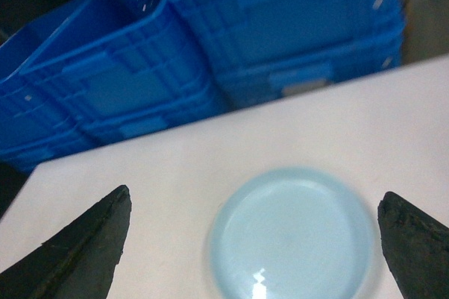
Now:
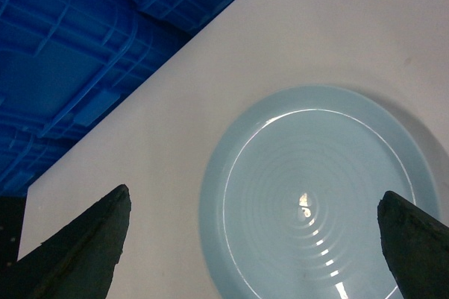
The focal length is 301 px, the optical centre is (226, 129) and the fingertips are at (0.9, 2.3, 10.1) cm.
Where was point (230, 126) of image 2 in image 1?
[252, 178]
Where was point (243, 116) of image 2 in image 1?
[264, 175]
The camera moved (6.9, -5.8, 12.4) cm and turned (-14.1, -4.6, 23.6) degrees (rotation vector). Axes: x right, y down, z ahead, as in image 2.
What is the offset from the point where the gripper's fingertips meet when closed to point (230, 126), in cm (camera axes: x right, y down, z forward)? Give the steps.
Same point in image 1: (252, 178)
Lens distortion: small
Corrected for the turn = (252, 178) rotated by (14.1, 4.6, -23.6) degrees = (278, 86)
Disparity in x = 278 − 230 = 48 px
Pixels from centre = 278 − 226 = 52 px
Depth = (focal length × move right − pixels from centre × move ahead) / disparity = (301 × 6.9 − 52 × 12.4) / 48 = (2076.9 − 644.8) / 48 = 1432.1 / 48 = 29.8 cm
Right of the camera = (x − centre x) × depth / focal length = (230 − 226) × 29.8 / 301 = 0.4 cm
Down from the camera = (y − centre y) × depth / focal length = (126 − 129) × 29.8 / 301 = -0.3 cm
Offset = (right, down, depth) − fingertips = (0.4, -0.3, 29.8) − (0.9, 2.3, 10.1) = (-0.5, -2.6, 19.7) cm
Between the fingers? no
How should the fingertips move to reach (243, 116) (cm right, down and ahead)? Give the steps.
Same point in image 1: (264, 175)
Lens distortion: small
Corrected for the turn = (264, 175) rotated by (14.1, 4.6, -23.6) degrees = (289, 78)
Disparity in x = 289 − 243 = 46 px
Pixels from centre = 289 − 226 = 63 px
Depth = (focal length × move right − pixels from centre × move ahead) / disparity = (301 × 6.9 − 63 × 12.4) / 46 = (2076.9 − 781.2) / 46 = 1295.7 / 46 = 28.2 cm
Right of the camera = (x − centre x) × depth / focal length = (243 − 226) × 28.2 / 301 = 1.6 cm
Down from the camera = (y − centre y) × depth / focal length = (116 − 129) × 28.2 / 301 = -1.2 cm
Offset = (right, down, depth) − fingertips = (1.6, -1.2, 28.2) − (0.9, 2.3, 10.1) = (0.7, -3.5, 18.1) cm
Between the fingers? no
